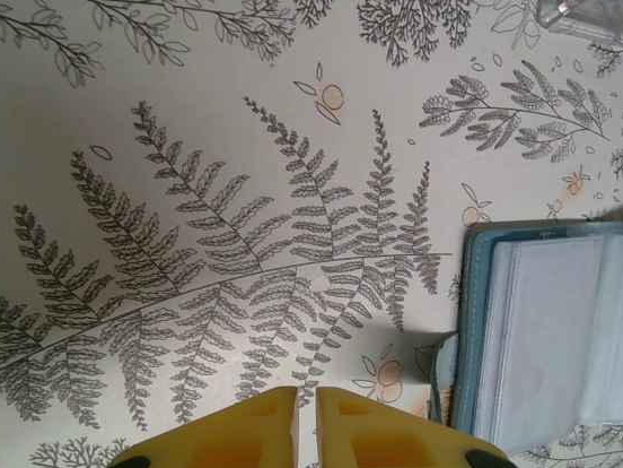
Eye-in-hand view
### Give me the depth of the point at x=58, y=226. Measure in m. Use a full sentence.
The point at x=58, y=226 lies at roughly 0.11 meters from the camera.

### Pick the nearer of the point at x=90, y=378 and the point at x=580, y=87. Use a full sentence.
Of the point at x=90, y=378 and the point at x=580, y=87, the lower depth value goes to the point at x=90, y=378.

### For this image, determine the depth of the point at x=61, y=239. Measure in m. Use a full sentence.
The point at x=61, y=239 appears at a camera distance of 0.11 meters.

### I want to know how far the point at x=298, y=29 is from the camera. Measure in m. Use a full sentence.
The picture puts the point at x=298, y=29 at a depth of 0.13 meters.

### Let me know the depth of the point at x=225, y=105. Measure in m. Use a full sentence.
The distance between the lens and the point at x=225, y=105 is 0.12 meters.

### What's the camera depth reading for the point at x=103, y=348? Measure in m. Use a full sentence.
The point at x=103, y=348 is at a depth of 0.11 meters.

